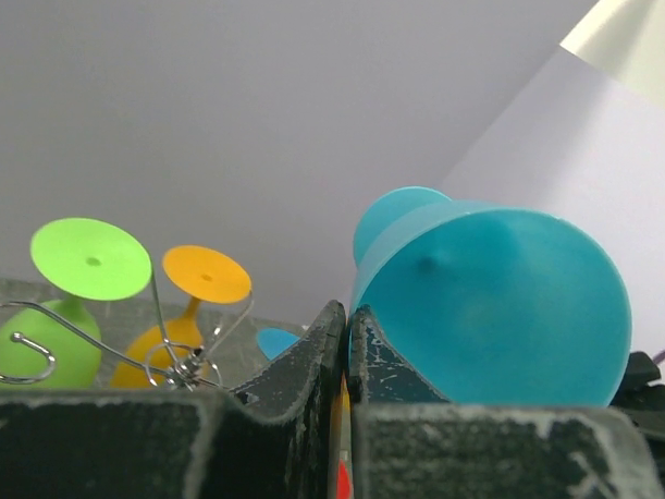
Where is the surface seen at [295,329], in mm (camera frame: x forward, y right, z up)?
(1156, -87, -195)

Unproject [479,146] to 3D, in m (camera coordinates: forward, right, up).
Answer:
(1.032, 0.331, 0.231)

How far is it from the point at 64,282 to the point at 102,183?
453mm

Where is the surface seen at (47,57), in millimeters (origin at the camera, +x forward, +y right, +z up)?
(579, -335, 227)

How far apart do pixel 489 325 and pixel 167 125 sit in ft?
2.085

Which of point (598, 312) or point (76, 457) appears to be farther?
point (598, 312)

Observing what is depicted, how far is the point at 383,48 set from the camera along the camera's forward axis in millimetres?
776

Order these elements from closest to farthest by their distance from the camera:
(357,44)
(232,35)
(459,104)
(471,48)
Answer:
1. (232,35)
2. (357,44)
3. (471,48)
4. (459,104)

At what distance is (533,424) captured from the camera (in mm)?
32

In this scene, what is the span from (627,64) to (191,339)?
985mm

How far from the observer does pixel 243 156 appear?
0.794 m

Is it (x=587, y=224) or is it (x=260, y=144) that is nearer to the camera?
(x=260, y=144)

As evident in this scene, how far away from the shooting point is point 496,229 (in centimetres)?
16.5

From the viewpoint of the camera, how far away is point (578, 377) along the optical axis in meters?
0.143

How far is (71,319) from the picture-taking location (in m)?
0.325

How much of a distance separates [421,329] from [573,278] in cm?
6.1

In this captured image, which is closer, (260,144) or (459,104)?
(260,144)

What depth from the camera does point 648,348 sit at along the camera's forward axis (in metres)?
0.763

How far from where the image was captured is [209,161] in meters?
0.770

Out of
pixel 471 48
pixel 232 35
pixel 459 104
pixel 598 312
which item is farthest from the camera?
pixel 459 104

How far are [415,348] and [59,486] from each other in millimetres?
159

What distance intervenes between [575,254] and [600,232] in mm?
832

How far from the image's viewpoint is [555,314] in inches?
6.09
